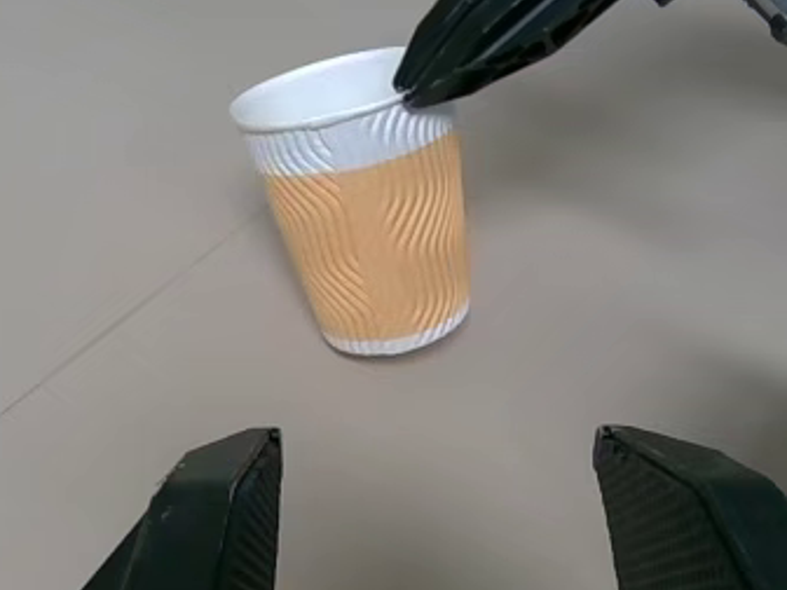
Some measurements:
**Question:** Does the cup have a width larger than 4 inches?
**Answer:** no

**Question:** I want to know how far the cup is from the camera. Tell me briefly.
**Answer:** In camera coordinates, the cup has a depth of 11.4 inches.

